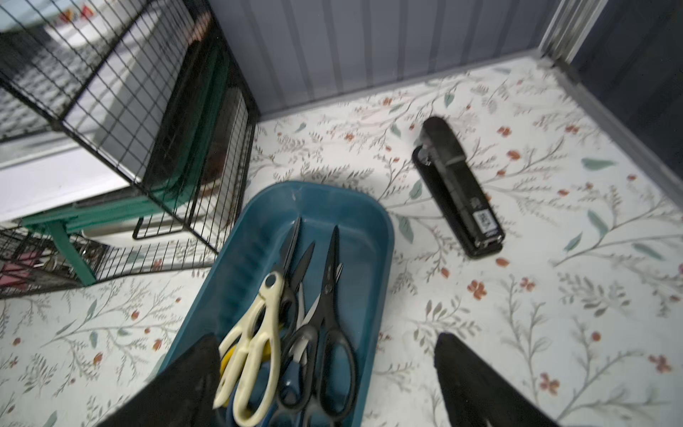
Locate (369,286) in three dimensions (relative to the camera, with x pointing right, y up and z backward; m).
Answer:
(0.041, -0.078, -0.260)

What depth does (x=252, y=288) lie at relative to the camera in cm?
27.9

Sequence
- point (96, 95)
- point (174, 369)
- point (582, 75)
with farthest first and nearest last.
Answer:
point (582, 75) → point (96, 95) → point (174, 369)

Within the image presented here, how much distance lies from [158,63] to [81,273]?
0.749ft

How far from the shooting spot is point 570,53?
0.393 metres

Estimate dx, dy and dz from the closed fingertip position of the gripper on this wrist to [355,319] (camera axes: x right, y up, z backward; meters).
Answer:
(0.019, -0.056, -0.157)

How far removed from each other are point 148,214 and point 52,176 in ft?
0.248

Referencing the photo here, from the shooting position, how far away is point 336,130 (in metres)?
0.390

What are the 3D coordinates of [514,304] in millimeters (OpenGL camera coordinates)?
(175, -84, -229)

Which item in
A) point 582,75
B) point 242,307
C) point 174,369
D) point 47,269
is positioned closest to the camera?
point 174,369

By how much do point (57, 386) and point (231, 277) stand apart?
0.246m

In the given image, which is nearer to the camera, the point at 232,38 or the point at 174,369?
the point at 174,369

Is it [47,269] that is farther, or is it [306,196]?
[47,269]

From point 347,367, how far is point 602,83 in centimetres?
51.9

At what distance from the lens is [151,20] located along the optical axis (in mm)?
247

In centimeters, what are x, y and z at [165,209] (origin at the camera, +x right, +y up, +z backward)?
(-14.4, 0.0, -20.6)

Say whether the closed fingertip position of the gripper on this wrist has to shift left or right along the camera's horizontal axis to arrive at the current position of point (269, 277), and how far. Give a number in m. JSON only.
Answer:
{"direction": "left", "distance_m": 0.076}

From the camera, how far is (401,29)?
1.273 feet

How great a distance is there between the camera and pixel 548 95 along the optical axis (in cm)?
33.7

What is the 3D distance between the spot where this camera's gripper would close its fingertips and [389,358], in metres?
0.166

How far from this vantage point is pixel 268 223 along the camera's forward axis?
301 mm

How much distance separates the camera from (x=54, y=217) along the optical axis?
0.792ft

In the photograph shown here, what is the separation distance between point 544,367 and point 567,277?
0.276ft

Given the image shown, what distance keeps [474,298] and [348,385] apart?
0.147 m

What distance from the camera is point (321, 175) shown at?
34.9cm

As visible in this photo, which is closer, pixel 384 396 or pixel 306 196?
pixel 384 396

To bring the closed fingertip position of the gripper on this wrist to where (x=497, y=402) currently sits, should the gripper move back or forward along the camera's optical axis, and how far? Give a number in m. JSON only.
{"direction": "back", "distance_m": 0.032}
